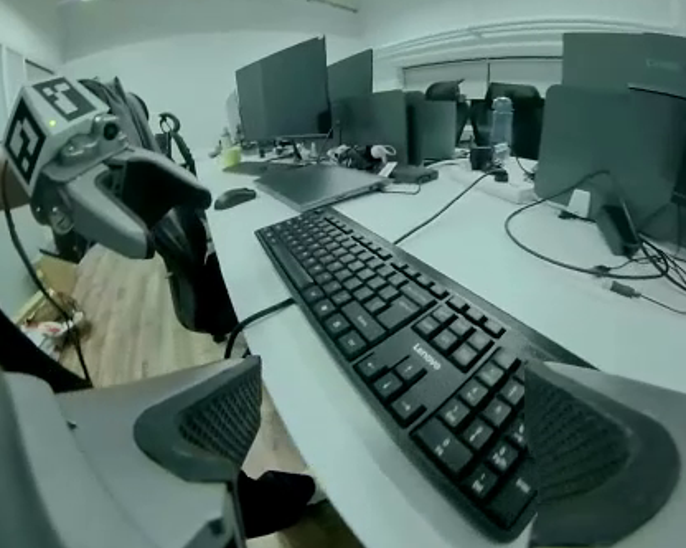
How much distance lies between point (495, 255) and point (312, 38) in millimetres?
889

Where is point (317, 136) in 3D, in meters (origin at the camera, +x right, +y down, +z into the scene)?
(-0.104, -0.494, 0.823)

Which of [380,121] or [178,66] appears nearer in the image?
[380,121]

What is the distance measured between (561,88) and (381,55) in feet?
14.16

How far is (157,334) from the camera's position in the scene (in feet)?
4.69

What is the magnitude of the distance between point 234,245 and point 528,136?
173.0 cm

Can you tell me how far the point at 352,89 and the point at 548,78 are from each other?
302.9 centimetres

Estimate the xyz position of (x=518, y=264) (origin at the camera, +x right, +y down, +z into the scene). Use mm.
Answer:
(230, -6, 280)

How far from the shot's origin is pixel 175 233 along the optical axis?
0.62 metres

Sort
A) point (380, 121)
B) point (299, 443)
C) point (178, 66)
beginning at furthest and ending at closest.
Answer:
point (178, 66), point (380, 121), point (299, 443)

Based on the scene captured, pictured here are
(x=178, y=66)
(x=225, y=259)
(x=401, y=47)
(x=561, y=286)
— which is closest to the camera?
(x=561, y=286)

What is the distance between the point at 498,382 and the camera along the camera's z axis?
150 millimetres

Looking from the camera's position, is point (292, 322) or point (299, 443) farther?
point (292, 322)

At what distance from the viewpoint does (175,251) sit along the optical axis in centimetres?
61.5

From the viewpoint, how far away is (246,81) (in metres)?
0.92

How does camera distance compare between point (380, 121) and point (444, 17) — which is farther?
point (444, 17)

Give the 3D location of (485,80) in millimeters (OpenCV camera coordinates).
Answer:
(1910, -2657, 2450)

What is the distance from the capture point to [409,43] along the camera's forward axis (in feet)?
8.70

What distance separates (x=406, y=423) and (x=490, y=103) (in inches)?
67.02

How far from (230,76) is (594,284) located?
171.49 inches

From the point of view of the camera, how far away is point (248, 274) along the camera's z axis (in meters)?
0.34

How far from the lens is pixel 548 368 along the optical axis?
66mm

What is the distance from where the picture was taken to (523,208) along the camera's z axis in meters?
0.41
